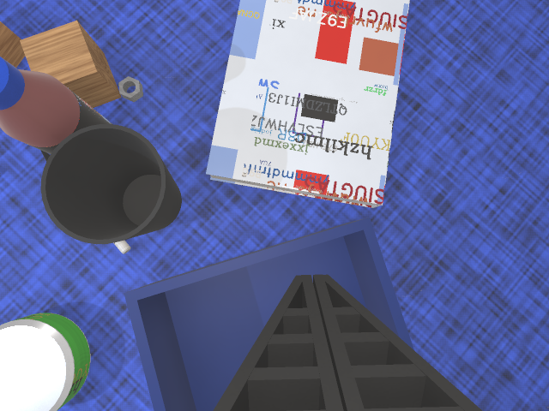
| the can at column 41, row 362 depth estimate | 270 millimetres |
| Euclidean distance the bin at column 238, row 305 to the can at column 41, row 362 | 163 millimetres |
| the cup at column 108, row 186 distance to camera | 292 millimetres |
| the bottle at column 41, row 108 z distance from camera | 216 millimetres |
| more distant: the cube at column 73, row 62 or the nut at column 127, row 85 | the nut |
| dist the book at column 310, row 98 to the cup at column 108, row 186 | 198 millimetres |
